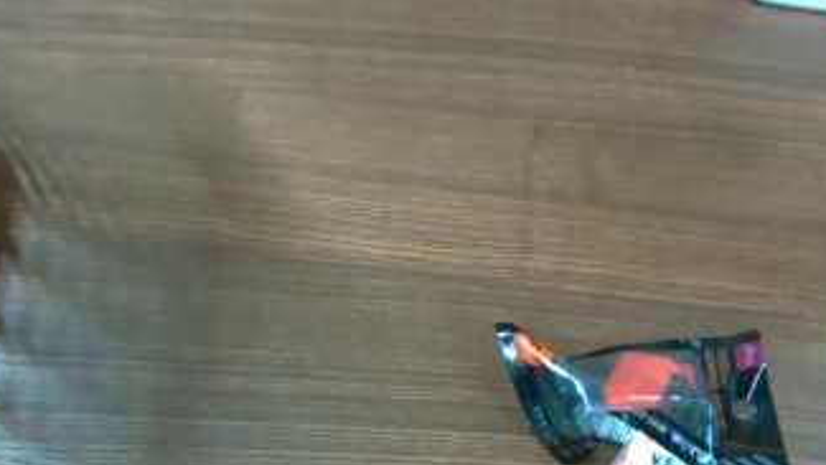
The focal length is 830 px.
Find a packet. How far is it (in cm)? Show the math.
Pixel: (679, 392)
Edge pixels: (519, 397), (773, 408)
Span in the image = √((773 - 519)² + (408 - 397)²) = 254 px
True span ≈ 12.5 cm
Distance from the camera = focal length · true span / span in the image = 830 · 12.5 / 254 = 40.8 cm
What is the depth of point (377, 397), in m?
0.396
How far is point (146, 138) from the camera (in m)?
0.443
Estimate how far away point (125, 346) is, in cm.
39.6
